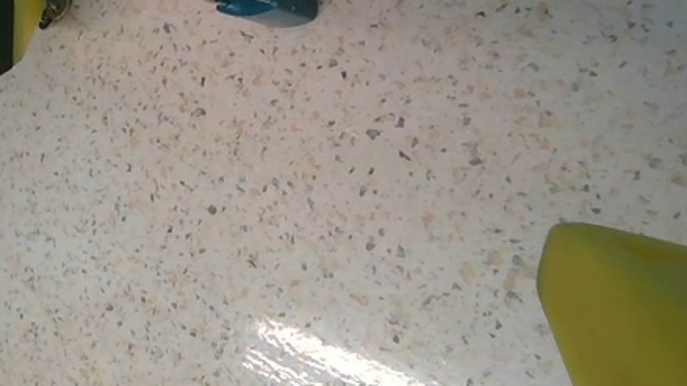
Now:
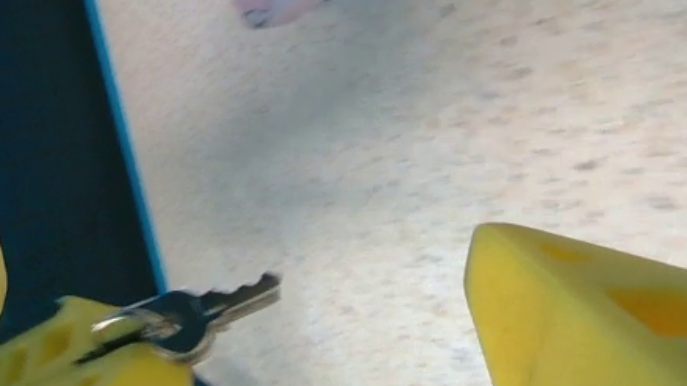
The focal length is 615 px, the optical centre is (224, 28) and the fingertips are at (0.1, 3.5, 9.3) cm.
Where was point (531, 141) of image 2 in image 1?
[179, 171]
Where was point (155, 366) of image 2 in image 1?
out of view
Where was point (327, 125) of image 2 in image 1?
[7, 76]
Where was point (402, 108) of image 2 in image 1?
[82, 93]
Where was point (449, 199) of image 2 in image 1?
[87, 191]
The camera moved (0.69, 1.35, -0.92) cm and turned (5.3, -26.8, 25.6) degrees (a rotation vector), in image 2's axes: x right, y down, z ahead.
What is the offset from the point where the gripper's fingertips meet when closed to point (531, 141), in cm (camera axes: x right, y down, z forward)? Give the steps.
Same point in image 1: (179, 171)
Lens distortion: small
With the camera's turn undone = (179, 171) rotated by (-5.3, 26.8, -25.6) degrees = (566, 187)
Disparity in y = 187 - 141 = 46 px
Pixels from centre = 187 - 28 = 159 px
Depth = (focal length * move down - pixels from centre * move ahead) / disparity = (615 * 1.35 - 159 * (-0.92)) / 46 = (830.25 - (-146.28)) / 46 = 976.53 / 46 = 21.2 cm
Right of the camera = (x - centre x) * depth / focal length = (531 - 224) * 21.2 / 615 = 10.6 cm
Down from the camera = (y - centre y) * depth / focal length = (141 - 28) * 21.2 / 615 = 3.9 cm
From the fingertips = (right, down, depth) - fingertips = (10.6, 3.9, 21.2) - (0.1, 3.5, 9.3) = (10.5, 0.4, 11.9) cm
Between the fingers? no
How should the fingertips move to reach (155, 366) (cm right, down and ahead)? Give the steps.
Same point in image 1: out of view, so can't triangulate
Depth: about 12.5 cm
Right of the camera = (x - centre x) * depth / focal length = (155 - 224) * 12.5 / 615 = -1.4 cm
Down from the camera = (y - centre y) * depth / focal length = (366 - 28) * 12.5 / 615 = 6.9 cm
From the fingertips = (right, down, depth) - fingertips = (-1.4, 6.9, 12.5) - (0.1, 3.5, 9.3) = (-1.5, 3.4, 3.2) cm
Between the fingers? no
